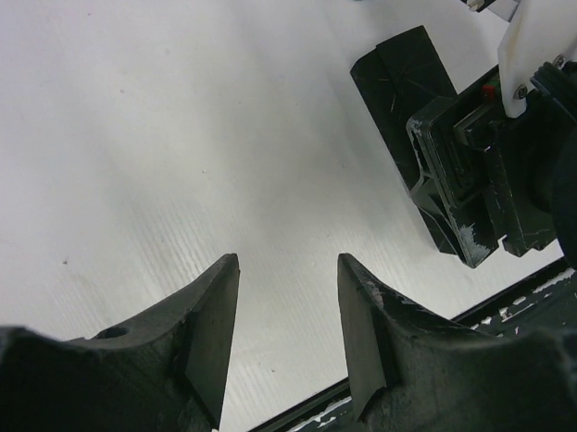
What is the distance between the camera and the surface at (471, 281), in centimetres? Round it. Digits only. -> 29
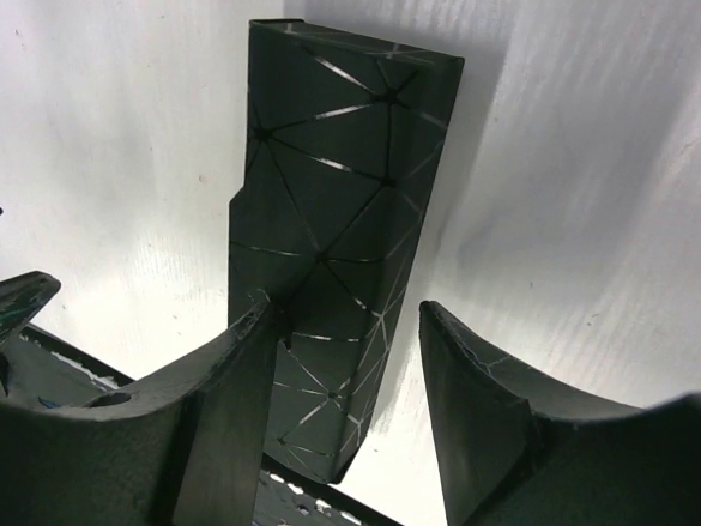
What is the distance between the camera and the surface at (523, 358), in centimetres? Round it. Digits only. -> 16
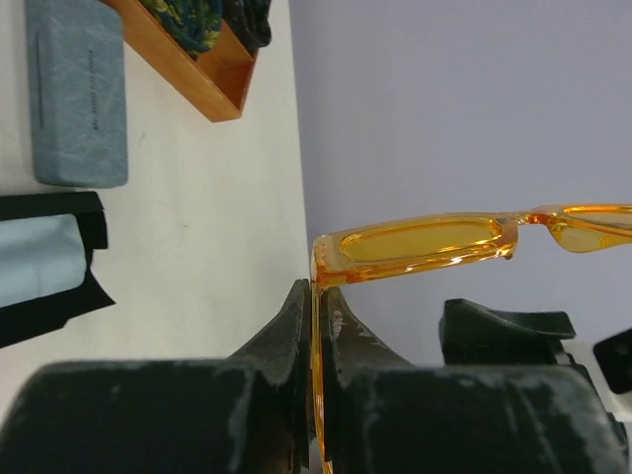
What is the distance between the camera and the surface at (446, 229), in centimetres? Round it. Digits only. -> 13
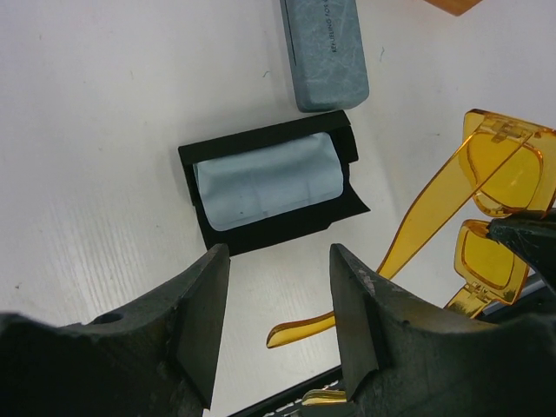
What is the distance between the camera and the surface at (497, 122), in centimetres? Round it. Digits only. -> 14
